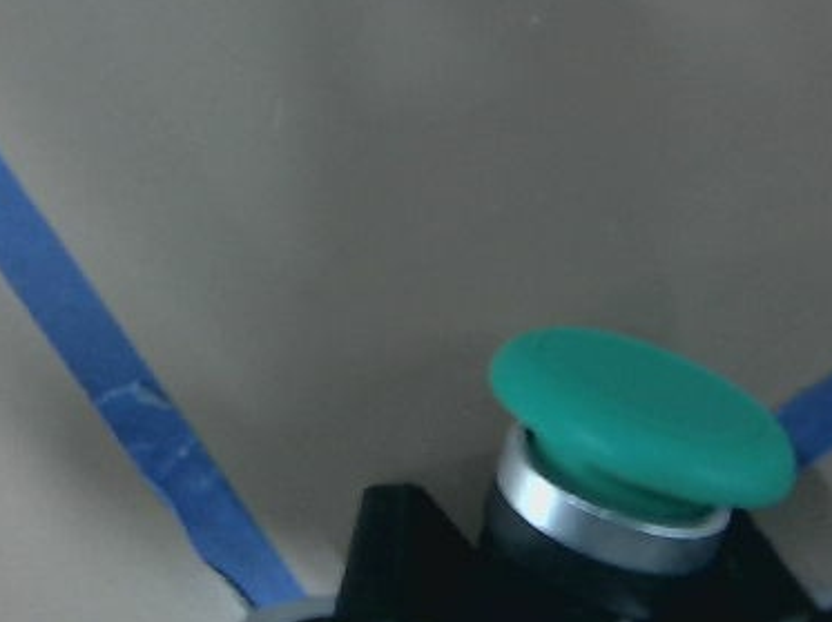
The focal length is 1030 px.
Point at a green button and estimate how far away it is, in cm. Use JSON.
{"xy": [647, 435], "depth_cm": 12.3}
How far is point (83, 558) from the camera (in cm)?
15.5
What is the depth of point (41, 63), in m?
0.15
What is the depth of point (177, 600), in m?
0.16
